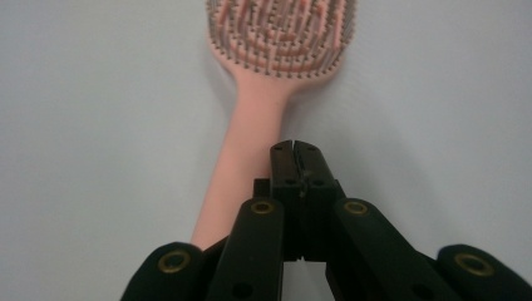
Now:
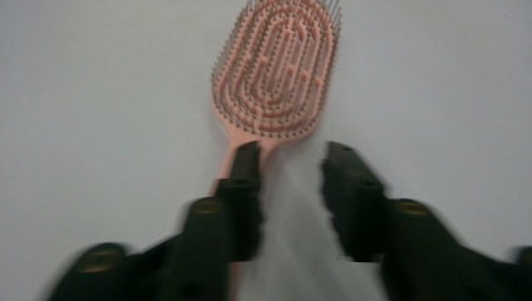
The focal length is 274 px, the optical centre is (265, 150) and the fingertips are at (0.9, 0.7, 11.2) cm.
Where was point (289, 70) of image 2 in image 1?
[301, 2]
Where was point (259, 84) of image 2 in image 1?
[266, 18]
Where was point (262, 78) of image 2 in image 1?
[270, 10]
